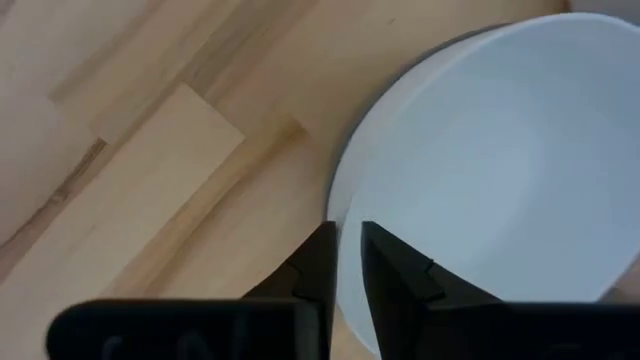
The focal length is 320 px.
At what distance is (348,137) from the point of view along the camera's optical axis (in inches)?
7.26

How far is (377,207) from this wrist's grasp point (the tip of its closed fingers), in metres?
0.07

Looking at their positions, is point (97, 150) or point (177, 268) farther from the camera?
point (177, 268)

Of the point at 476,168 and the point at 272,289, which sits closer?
the point at 272,289

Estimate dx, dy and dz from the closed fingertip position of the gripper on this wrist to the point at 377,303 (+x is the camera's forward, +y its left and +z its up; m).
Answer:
(-0.024, -0.005, -0.013)

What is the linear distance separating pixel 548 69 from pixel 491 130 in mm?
39

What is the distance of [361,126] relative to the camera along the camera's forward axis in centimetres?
17.0

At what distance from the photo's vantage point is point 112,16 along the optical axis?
0.484 ft

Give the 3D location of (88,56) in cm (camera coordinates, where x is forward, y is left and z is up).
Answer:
(15.1, 11.0, 6.0)

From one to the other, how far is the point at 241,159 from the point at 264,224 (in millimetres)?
42

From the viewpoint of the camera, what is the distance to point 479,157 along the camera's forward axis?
0.603 ft

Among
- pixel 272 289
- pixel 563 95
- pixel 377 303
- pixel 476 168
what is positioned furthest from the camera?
pixel 476 168

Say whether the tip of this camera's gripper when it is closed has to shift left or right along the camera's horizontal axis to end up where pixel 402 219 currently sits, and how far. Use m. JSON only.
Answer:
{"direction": "right", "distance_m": 0.036}

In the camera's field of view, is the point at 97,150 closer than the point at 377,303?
No

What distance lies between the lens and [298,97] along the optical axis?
17.3 cm

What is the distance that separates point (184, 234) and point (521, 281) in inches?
7.83

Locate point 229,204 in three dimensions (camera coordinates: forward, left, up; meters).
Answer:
(0.186, 0.053, -0.012)

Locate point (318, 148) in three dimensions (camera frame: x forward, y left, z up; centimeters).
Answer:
(18.3, 0.2, 2.0)

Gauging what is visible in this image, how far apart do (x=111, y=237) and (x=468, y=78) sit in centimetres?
20.9

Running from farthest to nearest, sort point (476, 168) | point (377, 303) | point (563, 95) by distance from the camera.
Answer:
point (476, 168) → point (563, 95) → point (377, 303)

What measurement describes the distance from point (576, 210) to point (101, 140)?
0.847 feet

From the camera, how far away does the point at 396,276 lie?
0.228 ft

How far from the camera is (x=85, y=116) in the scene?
0.522 feet

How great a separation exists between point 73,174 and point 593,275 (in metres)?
0.28

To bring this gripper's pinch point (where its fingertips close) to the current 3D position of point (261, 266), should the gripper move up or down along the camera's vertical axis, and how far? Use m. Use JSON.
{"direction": "down", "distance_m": 0.033}

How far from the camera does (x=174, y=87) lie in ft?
0.53

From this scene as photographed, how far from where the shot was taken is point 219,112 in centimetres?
16.9
